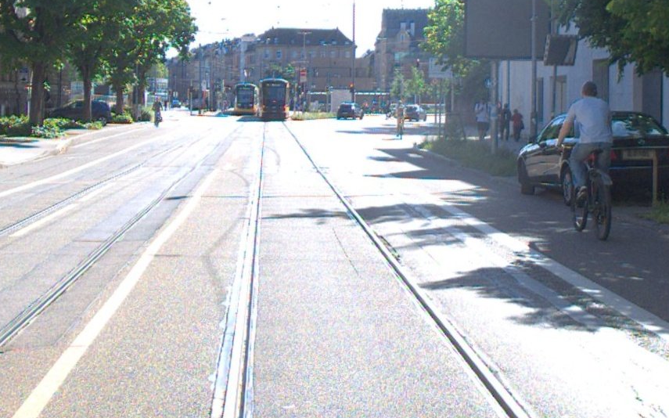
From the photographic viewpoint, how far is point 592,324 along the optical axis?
873 centimetres

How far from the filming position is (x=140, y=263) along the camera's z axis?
11.9 meters

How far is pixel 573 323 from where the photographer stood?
883cm

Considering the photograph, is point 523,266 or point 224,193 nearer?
point 523,266

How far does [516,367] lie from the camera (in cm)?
746

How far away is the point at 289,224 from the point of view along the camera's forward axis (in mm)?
15850

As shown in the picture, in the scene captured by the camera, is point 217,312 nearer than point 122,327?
No

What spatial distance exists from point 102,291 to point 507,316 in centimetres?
327

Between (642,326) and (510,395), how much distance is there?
2.14 meters

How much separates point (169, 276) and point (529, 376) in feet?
15.2

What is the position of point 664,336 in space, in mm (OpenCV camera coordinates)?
(2186, 801, 8509)

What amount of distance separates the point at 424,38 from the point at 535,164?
20568 millimetres

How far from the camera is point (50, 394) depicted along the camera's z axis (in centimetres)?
666

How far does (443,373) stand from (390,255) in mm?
5586

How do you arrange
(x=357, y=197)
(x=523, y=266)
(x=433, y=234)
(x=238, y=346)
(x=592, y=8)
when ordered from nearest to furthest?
(x=238, y=346) → (x=523, y=266) → (x=433, y=234) → (x=357, y=197) → (x=592, y=8)

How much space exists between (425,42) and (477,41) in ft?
22.5

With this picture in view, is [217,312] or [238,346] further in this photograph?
[217,312]

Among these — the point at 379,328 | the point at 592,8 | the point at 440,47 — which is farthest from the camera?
the point at 440,47

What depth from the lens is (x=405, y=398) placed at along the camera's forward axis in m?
6.66

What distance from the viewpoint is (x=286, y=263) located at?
1220 cm

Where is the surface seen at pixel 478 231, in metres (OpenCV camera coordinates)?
(1.70, 0.24, 15.08)

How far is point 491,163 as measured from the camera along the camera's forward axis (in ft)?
103

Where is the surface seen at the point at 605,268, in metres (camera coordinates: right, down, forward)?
(2.52, 0.53, 11.89)
